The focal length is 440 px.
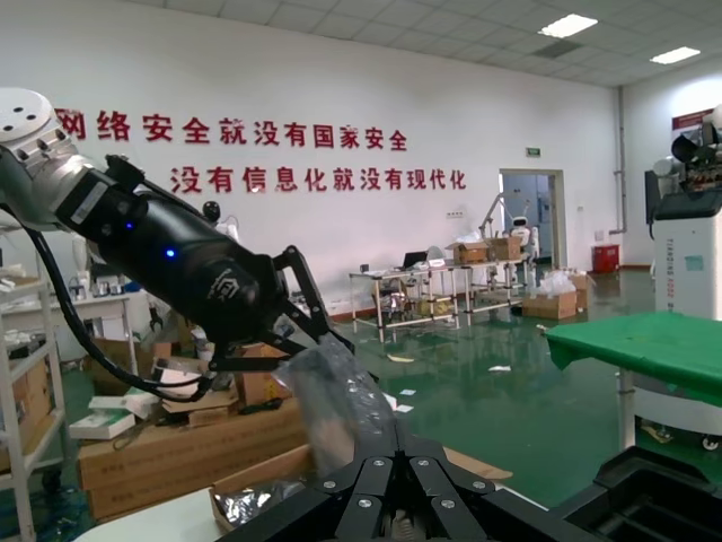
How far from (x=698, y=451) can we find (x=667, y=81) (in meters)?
6.503

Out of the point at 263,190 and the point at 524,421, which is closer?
the point at 524,421

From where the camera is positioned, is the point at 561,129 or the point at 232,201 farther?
the point at 561,129

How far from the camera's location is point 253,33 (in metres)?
4.831

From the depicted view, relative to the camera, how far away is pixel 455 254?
16.930 feet

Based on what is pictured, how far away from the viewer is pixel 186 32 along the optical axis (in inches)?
178.67

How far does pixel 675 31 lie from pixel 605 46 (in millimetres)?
760

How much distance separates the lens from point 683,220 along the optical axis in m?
2.114

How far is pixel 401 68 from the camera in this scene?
5616mm

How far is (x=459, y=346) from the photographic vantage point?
4.261 m

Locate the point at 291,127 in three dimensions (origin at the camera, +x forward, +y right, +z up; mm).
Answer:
(5087, -828, 1690)

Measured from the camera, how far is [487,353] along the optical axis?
3.956 m

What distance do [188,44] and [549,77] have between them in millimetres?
5151

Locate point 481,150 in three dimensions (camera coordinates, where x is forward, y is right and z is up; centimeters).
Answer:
(623.1, 166.1, 173.6)

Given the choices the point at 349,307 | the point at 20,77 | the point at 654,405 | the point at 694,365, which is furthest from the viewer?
the point at 349,307

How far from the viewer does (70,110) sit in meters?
4.148

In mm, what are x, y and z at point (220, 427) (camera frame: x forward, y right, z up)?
(1848, -600, -645)

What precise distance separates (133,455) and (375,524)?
1994 mm

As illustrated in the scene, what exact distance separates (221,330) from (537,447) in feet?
7.948

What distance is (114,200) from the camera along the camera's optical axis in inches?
11.66

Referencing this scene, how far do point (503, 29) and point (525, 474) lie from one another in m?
5.073

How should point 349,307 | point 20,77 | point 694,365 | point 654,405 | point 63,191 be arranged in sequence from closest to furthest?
point 63,191 < point 694,365 < point 654,405 < point 20,77 < point 349,307
